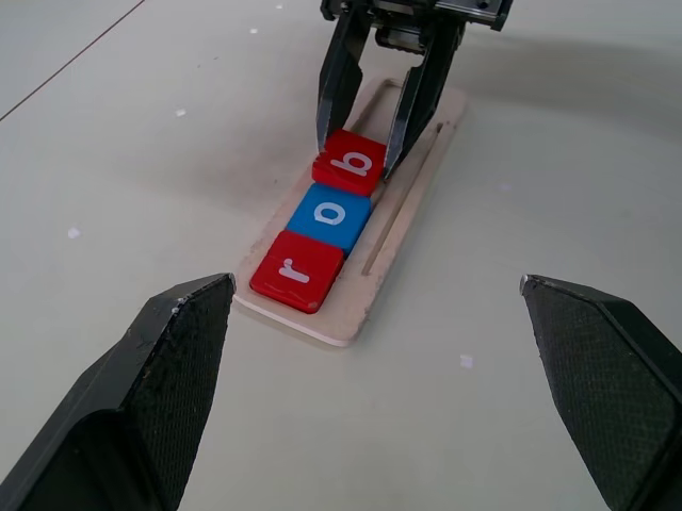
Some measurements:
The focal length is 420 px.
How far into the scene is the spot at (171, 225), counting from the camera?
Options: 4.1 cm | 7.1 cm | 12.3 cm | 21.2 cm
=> 21.2 cm
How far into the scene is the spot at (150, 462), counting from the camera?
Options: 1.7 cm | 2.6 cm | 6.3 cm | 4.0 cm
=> 6.3 cm
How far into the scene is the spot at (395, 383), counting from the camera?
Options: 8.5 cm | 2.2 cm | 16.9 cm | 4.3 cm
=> 16.9 cm
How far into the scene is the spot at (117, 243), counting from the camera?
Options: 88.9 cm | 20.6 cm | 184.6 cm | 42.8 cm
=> 20.6 cm
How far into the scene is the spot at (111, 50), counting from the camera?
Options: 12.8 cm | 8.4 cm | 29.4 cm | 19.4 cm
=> 29.4 cm
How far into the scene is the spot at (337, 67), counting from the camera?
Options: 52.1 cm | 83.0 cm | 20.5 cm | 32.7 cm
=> 20.5 cm
